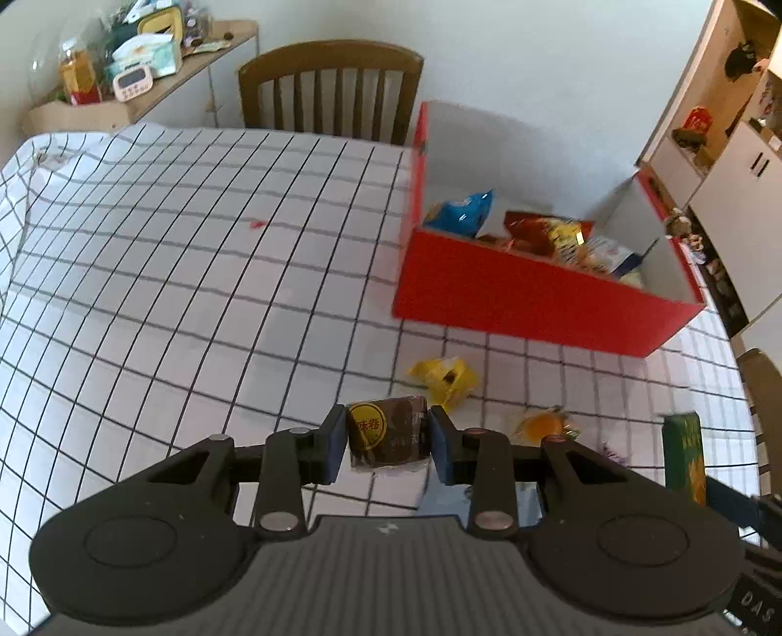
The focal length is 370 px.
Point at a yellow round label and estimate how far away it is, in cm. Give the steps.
Position in the image: (370, 420)
Endpoints: (364, 403), (377, 445)
Size in pixels = √((377 - 364)² + (445 - 403)²) = 44 px
True size ≈ 1.7 cm
Depth = focal length · true size / size in pixels = 370 · 1.7 / 44 = 14.3 cm
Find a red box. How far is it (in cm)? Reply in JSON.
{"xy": [454, 281], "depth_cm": 26.0}
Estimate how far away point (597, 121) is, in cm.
90.0
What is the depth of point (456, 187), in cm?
42.3
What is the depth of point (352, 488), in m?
0.24
